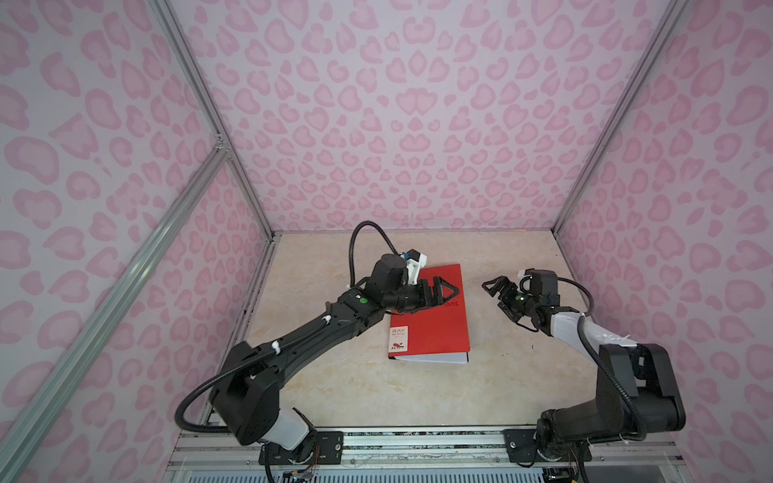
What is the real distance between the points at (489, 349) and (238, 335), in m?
0.809
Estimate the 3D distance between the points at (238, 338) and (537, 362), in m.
0.938
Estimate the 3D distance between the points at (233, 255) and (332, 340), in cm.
69.3
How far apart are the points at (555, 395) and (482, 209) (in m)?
0.682
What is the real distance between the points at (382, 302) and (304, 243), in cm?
69.4
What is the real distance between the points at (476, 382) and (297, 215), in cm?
88.9
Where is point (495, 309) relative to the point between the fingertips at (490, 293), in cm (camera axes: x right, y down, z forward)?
3.7, 6.0, 6.8
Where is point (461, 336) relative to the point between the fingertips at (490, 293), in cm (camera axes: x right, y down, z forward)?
-10.2, 12.1, -4.7
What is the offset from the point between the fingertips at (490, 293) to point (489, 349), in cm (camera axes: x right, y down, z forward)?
-0.9, 17.0, -1.6
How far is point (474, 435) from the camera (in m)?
0.781
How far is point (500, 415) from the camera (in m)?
0.805
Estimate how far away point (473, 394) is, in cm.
83.2
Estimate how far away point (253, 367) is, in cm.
47.0
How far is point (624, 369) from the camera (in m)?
0.453
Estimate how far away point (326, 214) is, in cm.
120.7
